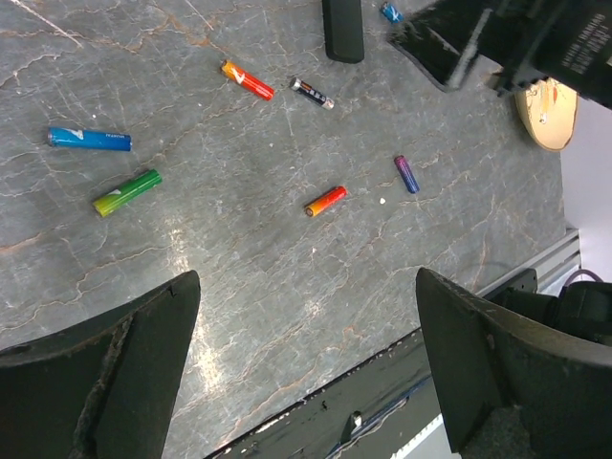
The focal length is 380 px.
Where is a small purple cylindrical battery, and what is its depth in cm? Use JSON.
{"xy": [403, 166], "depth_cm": 38.8}
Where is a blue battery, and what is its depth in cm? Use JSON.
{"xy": [60, 136], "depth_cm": 20.9}
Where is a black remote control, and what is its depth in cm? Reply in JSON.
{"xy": [342, 23], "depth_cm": 32.9}
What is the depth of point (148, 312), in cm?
10.4
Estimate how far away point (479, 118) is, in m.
0.487
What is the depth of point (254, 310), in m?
0.296
